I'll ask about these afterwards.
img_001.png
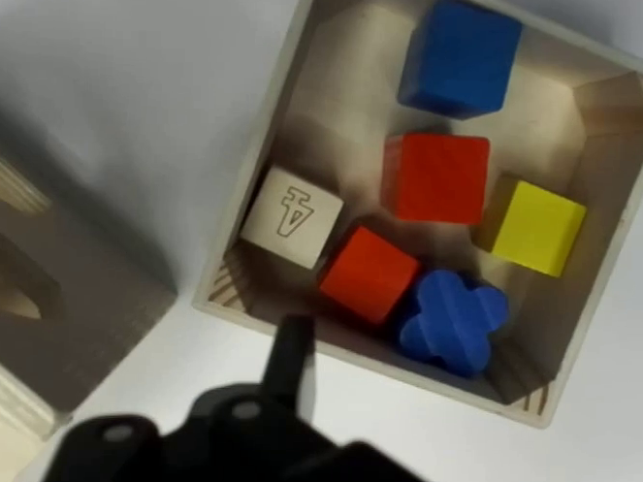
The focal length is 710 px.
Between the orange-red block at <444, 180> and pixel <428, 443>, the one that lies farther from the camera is pixel <428, 443>.
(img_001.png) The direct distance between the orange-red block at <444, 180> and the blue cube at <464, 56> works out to 4.2 centimetres.
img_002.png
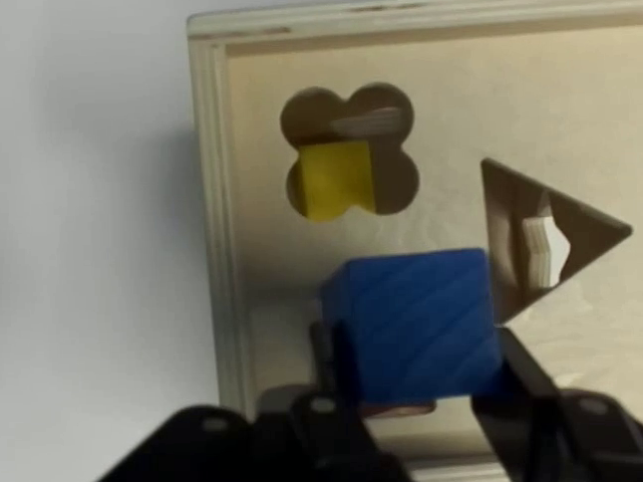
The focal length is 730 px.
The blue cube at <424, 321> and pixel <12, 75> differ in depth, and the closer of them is the blue cube at <424, 321>.
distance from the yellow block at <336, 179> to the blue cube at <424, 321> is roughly 7.0 centimetres
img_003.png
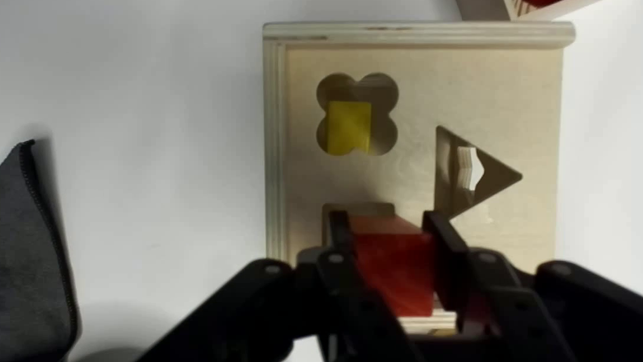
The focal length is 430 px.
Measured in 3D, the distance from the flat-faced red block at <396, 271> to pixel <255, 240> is 20.8 centimetres.
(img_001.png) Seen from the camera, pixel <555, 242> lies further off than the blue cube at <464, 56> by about 3.7 centimetres.
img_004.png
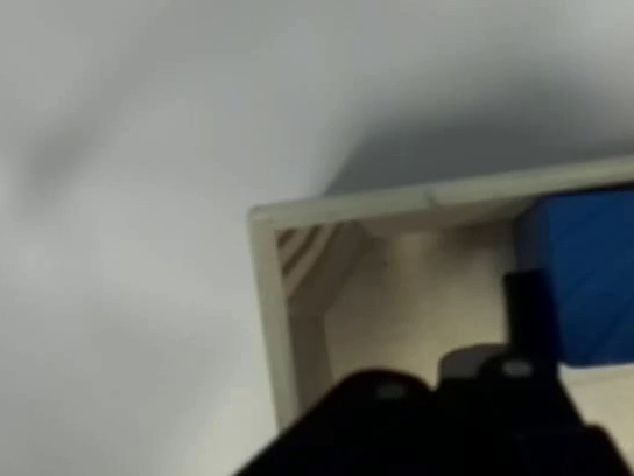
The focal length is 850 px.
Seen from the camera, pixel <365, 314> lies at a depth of 20.9 centimetres.
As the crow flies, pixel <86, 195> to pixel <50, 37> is 3.8 centimetres.
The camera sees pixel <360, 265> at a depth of 21.0 centimetres.
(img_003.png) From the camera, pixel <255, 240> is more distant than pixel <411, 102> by 13.9 centimetres.
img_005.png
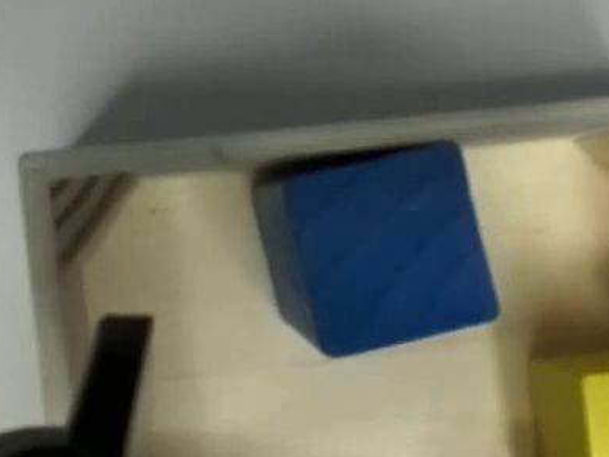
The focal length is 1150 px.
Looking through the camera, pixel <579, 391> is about 22.9 centimetres away.
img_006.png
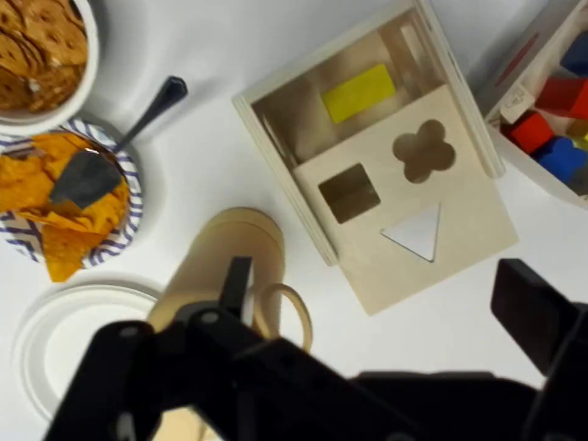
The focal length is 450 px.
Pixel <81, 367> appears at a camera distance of 9.5 centimetres.
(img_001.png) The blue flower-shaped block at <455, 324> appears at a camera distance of 26.1 centimetres.
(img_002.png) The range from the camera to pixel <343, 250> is 20.7 centimetres.
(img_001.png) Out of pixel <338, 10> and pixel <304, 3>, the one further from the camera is pixel <338, 10>.
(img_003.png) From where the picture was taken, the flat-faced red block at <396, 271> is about 14.5 centimetres away.
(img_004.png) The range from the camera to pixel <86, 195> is 21.6 centimetres.
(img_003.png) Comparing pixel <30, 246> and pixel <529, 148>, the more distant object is pixel <30, 246>.
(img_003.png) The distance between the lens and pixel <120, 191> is 32.8 centimetres.
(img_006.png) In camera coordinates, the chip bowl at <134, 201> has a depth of 42.5 centimetres.
